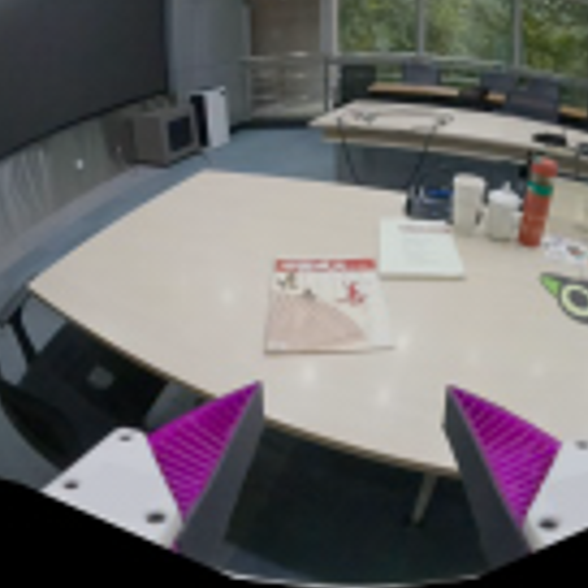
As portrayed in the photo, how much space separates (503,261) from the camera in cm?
76.5

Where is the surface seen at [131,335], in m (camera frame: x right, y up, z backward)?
(-0.315, -0.085, -0.681)

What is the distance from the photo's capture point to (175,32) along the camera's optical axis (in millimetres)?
3685

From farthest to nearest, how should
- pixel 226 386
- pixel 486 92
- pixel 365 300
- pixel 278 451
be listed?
pixel 486 92, pixel 278 451, pixel 365 300, pixel 226 386

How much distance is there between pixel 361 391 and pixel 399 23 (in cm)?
529.2

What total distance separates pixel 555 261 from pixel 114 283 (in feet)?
3.429

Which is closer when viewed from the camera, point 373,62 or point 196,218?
point 196,218

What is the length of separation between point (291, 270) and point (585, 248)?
760mm

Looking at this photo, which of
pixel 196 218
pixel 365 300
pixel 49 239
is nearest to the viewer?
pixel 365 300

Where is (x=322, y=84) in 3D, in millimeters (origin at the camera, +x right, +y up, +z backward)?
(320, 2968, -4802)

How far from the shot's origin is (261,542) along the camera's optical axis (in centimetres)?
97.3

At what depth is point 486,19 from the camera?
3528 millimetres

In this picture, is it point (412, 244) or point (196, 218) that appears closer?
point (412, 244)

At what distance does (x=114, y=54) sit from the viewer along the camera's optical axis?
3.228 m

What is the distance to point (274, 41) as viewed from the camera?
463.5cm

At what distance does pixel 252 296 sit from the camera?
2.459 feet

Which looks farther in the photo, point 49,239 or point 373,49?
point 373,49

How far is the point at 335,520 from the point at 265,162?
11.309 feet

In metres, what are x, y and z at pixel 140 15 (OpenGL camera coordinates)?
(-2.003, 3.139, -3.260)

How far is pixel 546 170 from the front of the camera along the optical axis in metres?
0.684

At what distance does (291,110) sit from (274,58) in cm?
85.1

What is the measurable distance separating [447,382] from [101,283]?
77.0 centimetres

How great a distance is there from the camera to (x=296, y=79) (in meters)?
4.880
